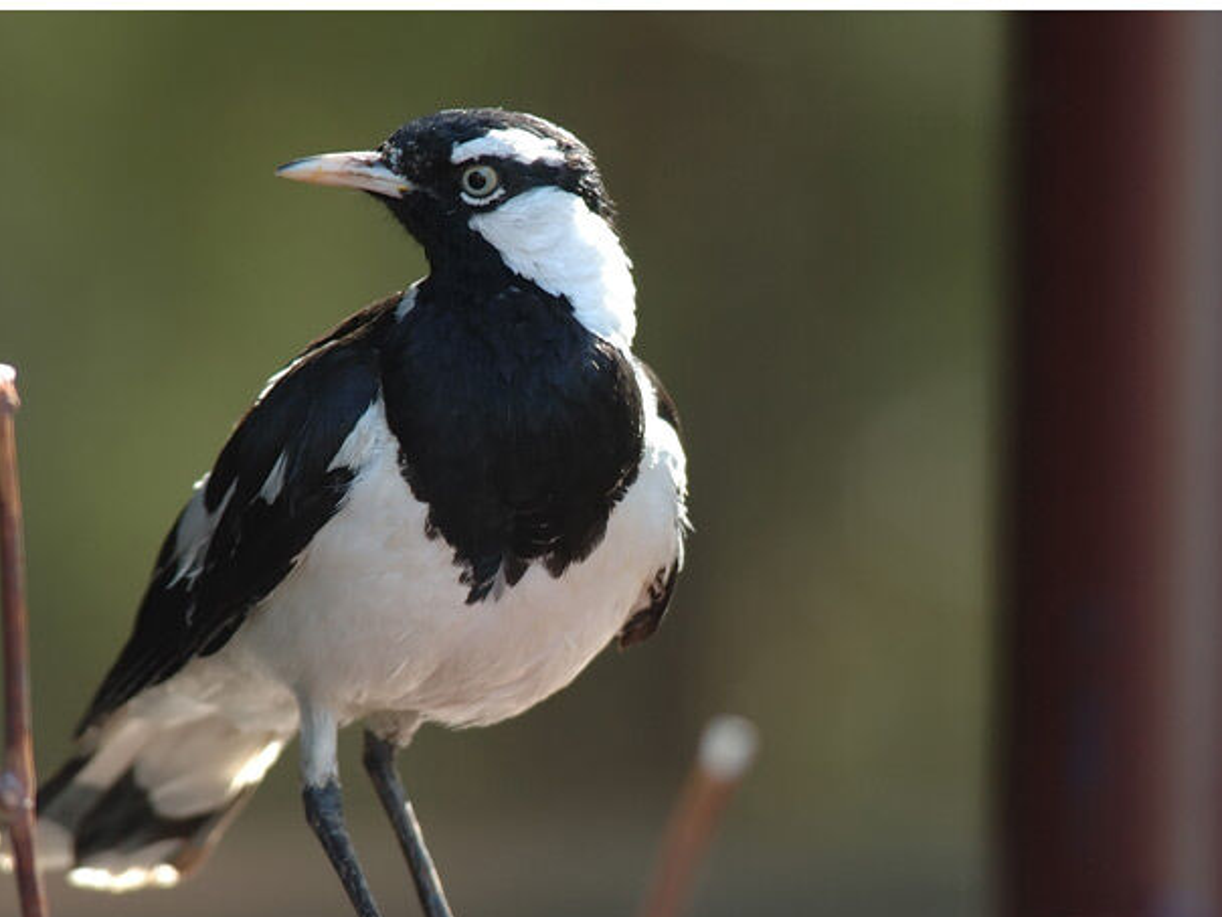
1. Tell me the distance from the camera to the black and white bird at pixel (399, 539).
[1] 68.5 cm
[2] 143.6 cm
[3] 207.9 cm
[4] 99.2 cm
1
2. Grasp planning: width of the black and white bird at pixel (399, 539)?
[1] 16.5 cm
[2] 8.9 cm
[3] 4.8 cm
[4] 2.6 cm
2
